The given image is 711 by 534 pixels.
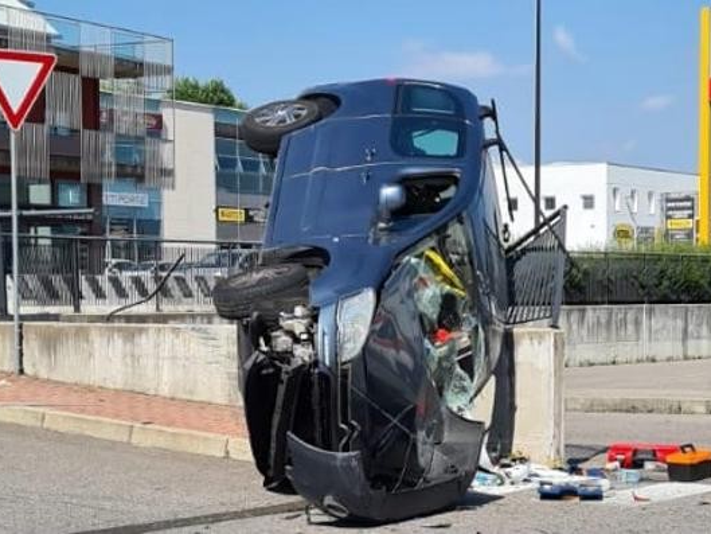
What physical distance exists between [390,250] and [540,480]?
2.37 m

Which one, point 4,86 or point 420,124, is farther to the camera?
point 4,86

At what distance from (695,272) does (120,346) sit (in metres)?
16.5

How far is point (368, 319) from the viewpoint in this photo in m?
7.48

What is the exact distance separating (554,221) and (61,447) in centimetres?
451

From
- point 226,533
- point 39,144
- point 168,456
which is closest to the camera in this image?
point 226,533

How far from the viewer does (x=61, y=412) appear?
1173 cm

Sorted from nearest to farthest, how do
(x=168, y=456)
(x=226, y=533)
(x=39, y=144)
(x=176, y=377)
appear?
(x=226, y=533)
(x=168, y=456)
(x=176, y=377)
(x=39, y=144)

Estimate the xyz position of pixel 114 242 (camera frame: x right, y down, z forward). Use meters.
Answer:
(-3.39, -0.34, 18.17)

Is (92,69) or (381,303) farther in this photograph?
(92,69)

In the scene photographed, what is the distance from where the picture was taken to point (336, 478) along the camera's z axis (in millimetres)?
7405

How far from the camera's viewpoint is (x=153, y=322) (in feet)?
58.6

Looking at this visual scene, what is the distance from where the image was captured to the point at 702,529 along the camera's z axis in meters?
7.55

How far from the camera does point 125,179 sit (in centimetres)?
5015

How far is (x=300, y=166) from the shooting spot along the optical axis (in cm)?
906

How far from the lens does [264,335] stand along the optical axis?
797 cm

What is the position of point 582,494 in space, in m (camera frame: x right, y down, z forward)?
(1.56, 1.56, 8.65)

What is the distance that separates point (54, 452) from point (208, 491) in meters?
2.10

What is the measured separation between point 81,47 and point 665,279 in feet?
90.2

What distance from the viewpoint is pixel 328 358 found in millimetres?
7439

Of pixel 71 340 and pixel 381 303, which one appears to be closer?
pixel 381 303

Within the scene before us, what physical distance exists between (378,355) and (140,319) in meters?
10.7

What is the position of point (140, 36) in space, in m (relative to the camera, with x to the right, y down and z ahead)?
(-7.99, -8.56, 47.90)
